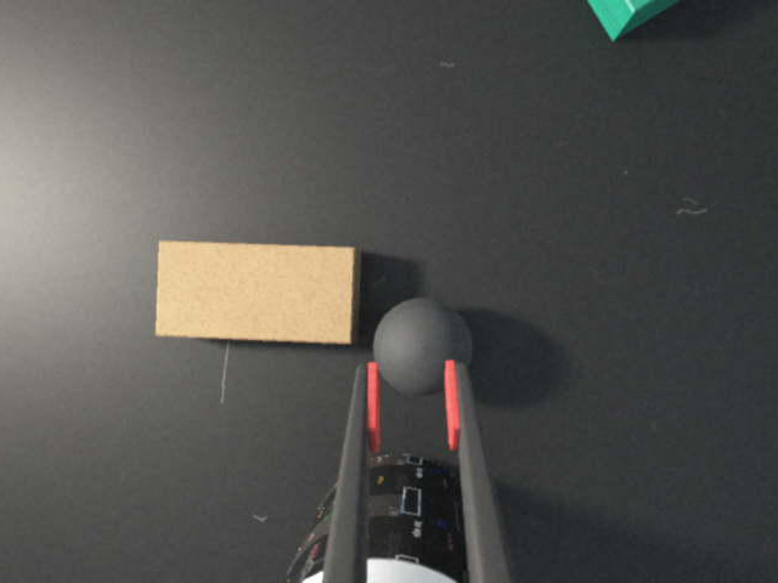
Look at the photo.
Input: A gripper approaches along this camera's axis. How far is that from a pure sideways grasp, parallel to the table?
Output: 86 deg
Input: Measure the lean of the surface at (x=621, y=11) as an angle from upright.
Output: 0 deg
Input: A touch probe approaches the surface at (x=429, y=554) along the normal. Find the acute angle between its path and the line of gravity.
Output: 90 deg
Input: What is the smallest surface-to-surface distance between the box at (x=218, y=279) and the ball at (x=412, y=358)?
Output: 0.9 centimetres
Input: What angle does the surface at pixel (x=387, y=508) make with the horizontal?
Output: 90 deg
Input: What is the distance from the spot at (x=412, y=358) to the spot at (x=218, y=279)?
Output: 8.7 centimetres
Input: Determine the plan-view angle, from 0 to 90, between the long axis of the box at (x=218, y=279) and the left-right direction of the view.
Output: 2 deg
